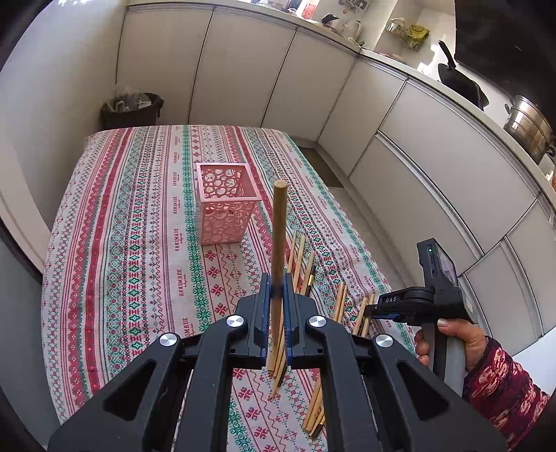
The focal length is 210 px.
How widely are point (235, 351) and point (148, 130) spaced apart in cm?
57.3

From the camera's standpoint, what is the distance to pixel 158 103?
65.3 centimetres

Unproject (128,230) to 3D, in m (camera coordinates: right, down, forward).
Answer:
(-0.230, 0.005, 0.272)

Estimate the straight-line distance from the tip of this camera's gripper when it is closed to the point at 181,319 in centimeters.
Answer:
17.1

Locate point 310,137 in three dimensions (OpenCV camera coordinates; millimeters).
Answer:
(204, -568, 1264)

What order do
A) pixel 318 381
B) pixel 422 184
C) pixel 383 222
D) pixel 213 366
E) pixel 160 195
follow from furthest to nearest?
pixel 383 222, pixel 422 184, pixel 160 195, pixel 318 381, pixel 213 366

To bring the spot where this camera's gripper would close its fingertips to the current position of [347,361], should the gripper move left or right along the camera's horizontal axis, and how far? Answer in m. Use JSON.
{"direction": "right", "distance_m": 0.021}

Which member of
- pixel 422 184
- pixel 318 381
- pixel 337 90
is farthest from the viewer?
pixel 337 90

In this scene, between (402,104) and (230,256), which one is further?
(402,104)

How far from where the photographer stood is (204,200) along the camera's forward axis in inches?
9.21

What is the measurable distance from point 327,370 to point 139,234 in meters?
0.317

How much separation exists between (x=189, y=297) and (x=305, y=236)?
0.226 meters

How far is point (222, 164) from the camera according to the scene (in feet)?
0.928

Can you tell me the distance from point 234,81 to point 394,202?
92.5cm

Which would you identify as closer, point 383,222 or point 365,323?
point 365,323

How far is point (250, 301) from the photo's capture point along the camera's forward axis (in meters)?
0.093

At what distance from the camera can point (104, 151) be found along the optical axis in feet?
1.117

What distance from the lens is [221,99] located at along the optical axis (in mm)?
890

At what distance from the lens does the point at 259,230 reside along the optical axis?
0.364 m

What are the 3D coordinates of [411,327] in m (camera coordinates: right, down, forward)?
(0.251, 0.187, 0.314)

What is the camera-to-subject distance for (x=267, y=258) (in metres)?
0.332

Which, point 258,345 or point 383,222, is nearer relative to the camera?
point 258,345

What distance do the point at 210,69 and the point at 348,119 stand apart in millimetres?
761

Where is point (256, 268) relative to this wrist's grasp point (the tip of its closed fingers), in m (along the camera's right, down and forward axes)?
(-0.031, 0.027, 0.182)

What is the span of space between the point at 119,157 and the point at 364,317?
568 millimetres

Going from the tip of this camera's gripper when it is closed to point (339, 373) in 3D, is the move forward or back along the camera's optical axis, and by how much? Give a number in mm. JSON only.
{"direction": "back", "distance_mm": 83}

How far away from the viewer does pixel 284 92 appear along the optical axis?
0.960 m
